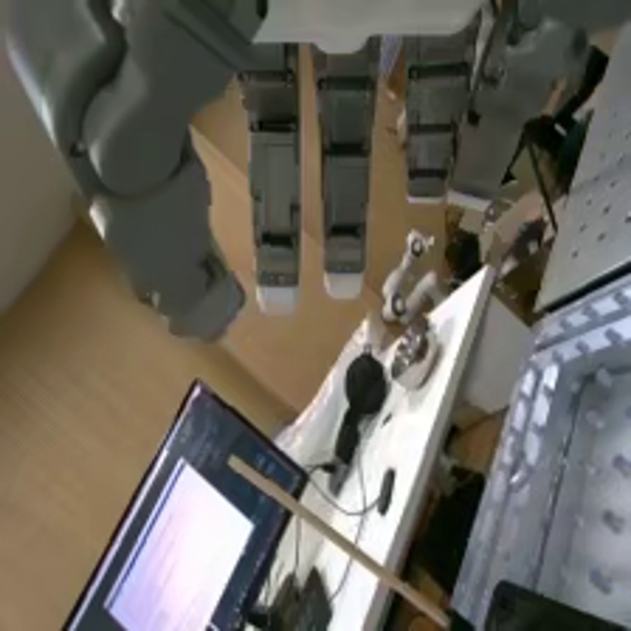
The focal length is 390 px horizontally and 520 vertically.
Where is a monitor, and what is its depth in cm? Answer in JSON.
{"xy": [184, 528], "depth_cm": 85.7}
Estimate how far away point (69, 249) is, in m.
2.523
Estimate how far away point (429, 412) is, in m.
0.650
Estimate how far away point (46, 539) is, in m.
2.203
